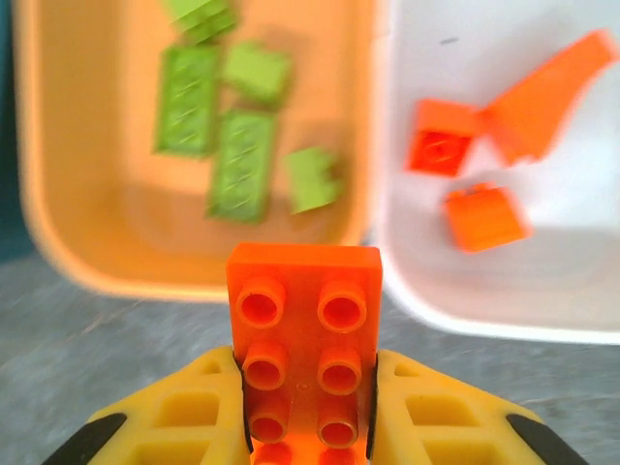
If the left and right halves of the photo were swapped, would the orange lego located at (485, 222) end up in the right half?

No.

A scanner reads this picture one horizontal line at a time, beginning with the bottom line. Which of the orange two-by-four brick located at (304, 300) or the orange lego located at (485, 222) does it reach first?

The orange two-by-four brick.

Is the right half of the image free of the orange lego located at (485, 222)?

No.

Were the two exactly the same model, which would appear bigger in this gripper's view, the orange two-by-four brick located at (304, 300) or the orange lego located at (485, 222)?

The orange two-by-four brick.

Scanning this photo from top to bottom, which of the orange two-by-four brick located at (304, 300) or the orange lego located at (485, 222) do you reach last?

The orange two-by-four brick.

